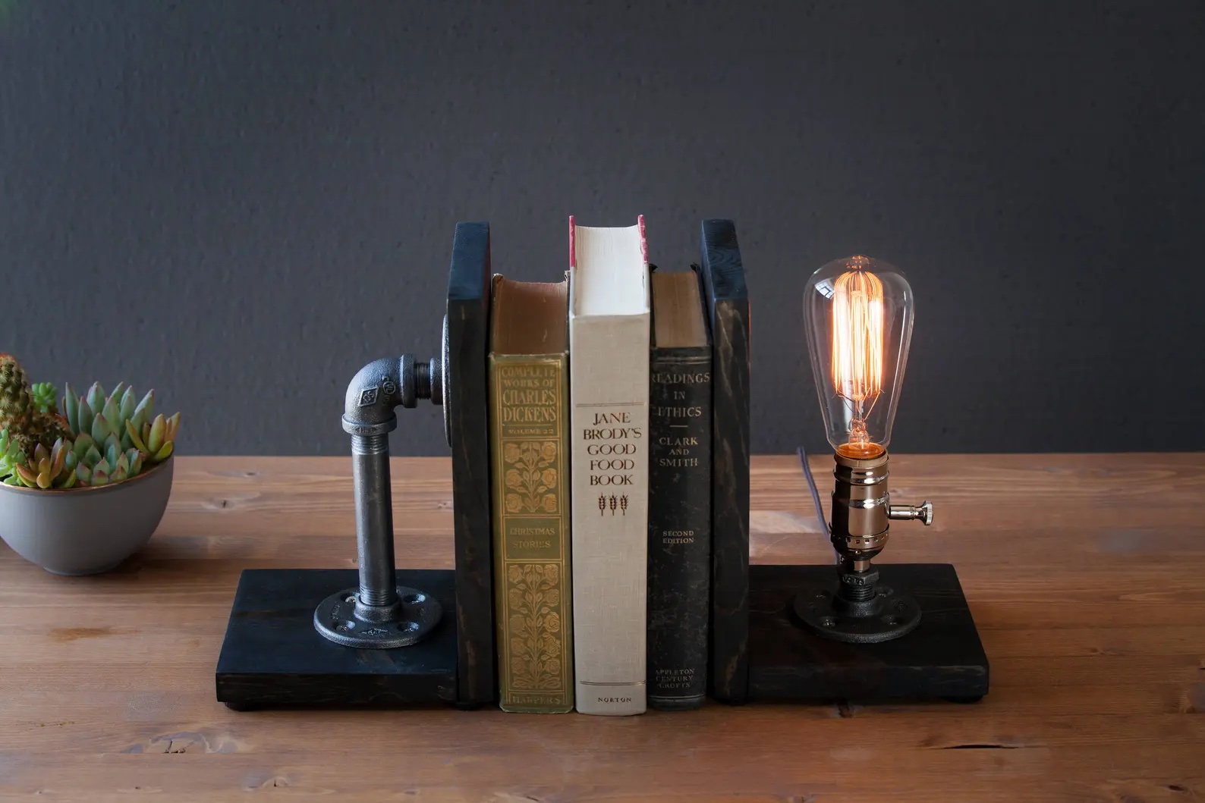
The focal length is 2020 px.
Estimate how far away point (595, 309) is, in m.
1.069
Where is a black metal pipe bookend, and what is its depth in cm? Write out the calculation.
Pixel: (381, 598)
Endpoints: (327, 707), (486, 223)
Size in pixels = sqrt((486 - 327)^2 + (707 - 223)^2) = 509 px
Physical size ≈ 28.8 cm
Distance from the camera = focal length * physical size / size in pixels = 2020 * 28.8 / 509 = 114.3 cm
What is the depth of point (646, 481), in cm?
109.5
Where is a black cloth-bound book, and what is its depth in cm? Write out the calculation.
Pixel: (680, 495)
Endpoints: (680, 274), (680, 708)
Size in pixels = 708 - 274 = 434 px
Physical size ≈ 23.8 cm
Distance from the camera = focal length * physical size / size in pixels = 2020 * 23.8 / 434 = 110.8 cm
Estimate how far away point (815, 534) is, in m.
1.354
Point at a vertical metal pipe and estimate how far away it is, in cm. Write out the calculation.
Pixel: (374, 519)
Endpoints: (369, 434), (379, 604)
Size in pixels = sqrt((379 - 369)^2 + (604 - 434)^2) = 170 px
Physical size ≈ 9.8 cm
Distance from the camera = focal length * physical size / size in pixels = 2020 * 9.8 / 170 = 116.4 cm
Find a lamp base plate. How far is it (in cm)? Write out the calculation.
Pixel: (864, 665)
Endpoints: (751, 636), (983, 645)
Size in pixels = sqrt((983 - 751)^2 + (645 - 636)^2) = 232 px
Physical size ≈ 13.2 cm
Distance from the camera = focal length * physical size / size in pixels = 2020 * 13.2 / 232 = 114.9 cm
